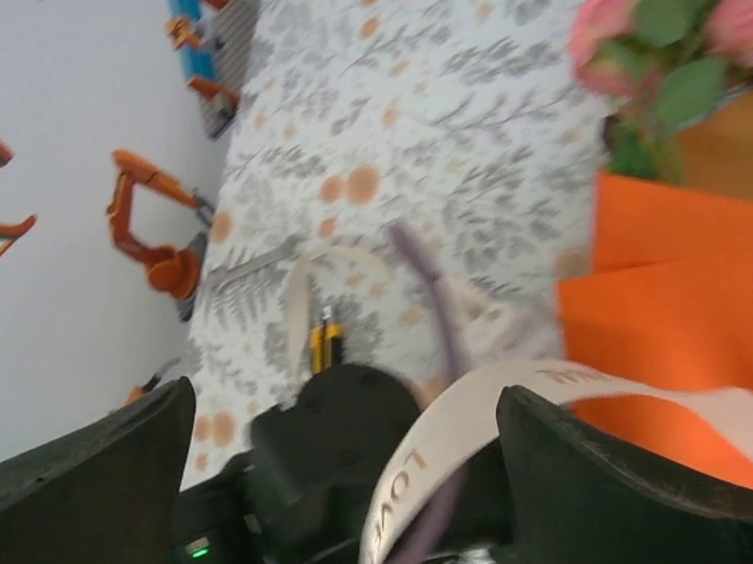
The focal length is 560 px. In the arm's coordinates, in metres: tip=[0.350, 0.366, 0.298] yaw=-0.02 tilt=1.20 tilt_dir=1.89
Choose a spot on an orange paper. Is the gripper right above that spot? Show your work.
Orange paper: at (691, 306)
Spot straight below the gripper: (631, 422)
Gap right in the image: about 0.049 m
Gap up in the image: about 0.060 m
Image right, in the arm's axes = (cos(yaw), sin(yaw)) = (cos(-0.02), sin(-0.02)) = (1.000, -0.020)
Image up, in the arm's axes = (-sin(yaw), cos(yaw)) = (0.020, 1.000)
Move = gap right * image right + gap up * image up = 0.049 * (1.000, -0.020) + 0.060 * (0.020, 1.000) = (0.050, 0.059) m
New position = tip + move = (0.350, 0.366) + (0.050, 0.059) = (0.400, 0.425) m
Distance to move = sqrt(0.050^2 + 0.059^2) = 0.077 m
Lined up (within 0.02 m)? 0.077 >= 0.02, so no
